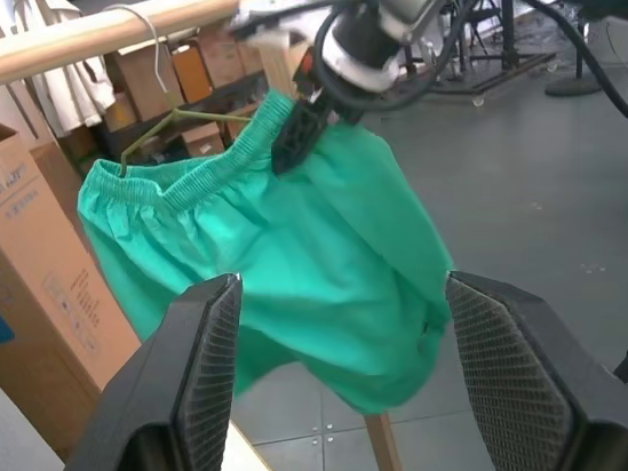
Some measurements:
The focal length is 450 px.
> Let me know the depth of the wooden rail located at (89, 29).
34.5 centimeters
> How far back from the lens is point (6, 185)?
83.4 centimeters
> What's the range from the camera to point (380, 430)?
56.8 centimeters
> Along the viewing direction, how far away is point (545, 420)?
6.6 centimeters
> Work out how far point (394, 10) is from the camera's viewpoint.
27.7 centimeters
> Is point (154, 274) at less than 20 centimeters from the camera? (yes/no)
no
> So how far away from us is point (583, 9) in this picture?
26.6 centimeters
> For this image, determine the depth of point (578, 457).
6.2 centimeters
